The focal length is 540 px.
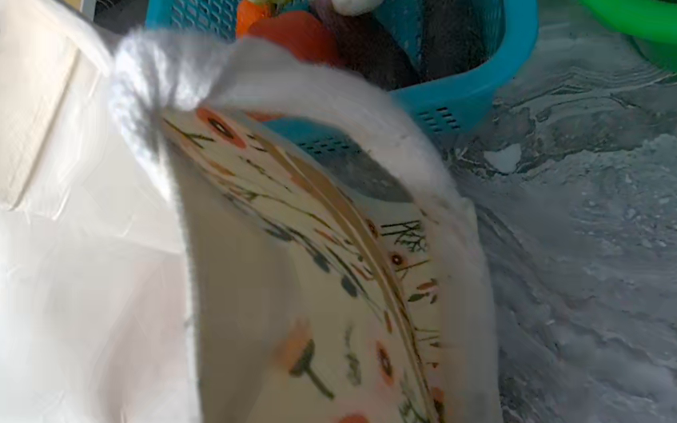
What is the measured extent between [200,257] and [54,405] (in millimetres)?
205

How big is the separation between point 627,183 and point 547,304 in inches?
3.03

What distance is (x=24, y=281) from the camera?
0.21 m

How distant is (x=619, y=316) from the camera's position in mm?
327

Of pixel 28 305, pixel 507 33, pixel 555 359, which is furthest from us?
pixel 555 359

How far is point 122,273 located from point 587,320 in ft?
0.82

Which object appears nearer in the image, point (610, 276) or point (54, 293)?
point (54, 293)

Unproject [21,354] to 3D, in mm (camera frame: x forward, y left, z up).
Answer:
(223, 146, -63)

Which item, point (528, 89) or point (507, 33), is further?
point (528, 89)

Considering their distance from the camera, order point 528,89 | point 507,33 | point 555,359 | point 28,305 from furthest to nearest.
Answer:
point 528,89 > point 555,359 > point 507,33 > point 28,305

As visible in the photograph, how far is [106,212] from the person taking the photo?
0.673 ft

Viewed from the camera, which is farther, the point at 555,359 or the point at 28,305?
the point at 555,359

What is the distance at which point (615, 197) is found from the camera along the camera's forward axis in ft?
1.14

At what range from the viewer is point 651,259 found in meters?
0.33

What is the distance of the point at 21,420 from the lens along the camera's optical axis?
232mm

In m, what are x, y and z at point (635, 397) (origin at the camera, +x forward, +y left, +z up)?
(0.313, -0.140, -0.085)

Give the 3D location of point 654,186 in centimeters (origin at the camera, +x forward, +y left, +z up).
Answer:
(34.1, -16.4, 1.4)

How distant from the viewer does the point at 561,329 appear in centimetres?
33.3

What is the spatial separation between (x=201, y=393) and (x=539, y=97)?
1.139 feet

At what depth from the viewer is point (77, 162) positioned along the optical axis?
0.18 meters

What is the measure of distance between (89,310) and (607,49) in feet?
1.11

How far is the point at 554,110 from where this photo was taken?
0.38 metres

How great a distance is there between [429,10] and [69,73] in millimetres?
286
